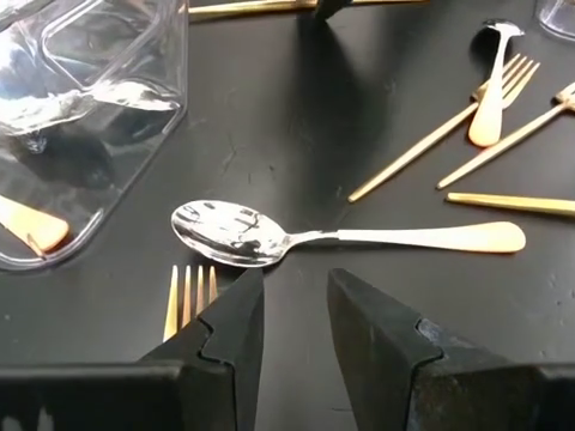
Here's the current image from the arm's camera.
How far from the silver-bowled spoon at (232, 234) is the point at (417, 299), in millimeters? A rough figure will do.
That's roughly 85 mm.

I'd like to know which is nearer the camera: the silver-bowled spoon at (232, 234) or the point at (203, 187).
Closer: the silver-bowled spoon at (232, 234)

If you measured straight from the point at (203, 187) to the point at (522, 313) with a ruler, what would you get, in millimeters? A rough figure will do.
Close to 159 mm.

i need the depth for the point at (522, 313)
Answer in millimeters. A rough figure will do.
Estimated at 174 mm.

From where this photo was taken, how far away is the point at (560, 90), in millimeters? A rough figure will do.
Roughly 287 mm.

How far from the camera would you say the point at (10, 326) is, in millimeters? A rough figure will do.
Around 144 mm.

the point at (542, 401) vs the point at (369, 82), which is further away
I think the point at (369, 82).

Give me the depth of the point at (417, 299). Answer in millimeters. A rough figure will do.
173 mm.

